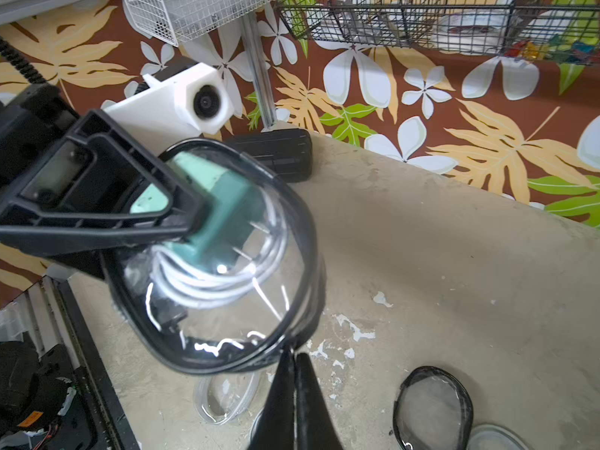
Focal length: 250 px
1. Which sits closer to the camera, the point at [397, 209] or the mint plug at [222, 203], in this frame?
the mint plug at [222, 203]
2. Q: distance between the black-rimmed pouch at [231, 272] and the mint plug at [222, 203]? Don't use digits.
three centimetres
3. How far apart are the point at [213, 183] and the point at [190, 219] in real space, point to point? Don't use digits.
two centimetres
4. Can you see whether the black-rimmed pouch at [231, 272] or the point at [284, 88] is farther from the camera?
the point at [284, 88]
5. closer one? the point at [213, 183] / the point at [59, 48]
the point at [213, 183]
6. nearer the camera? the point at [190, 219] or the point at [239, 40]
the point at [190, 219]
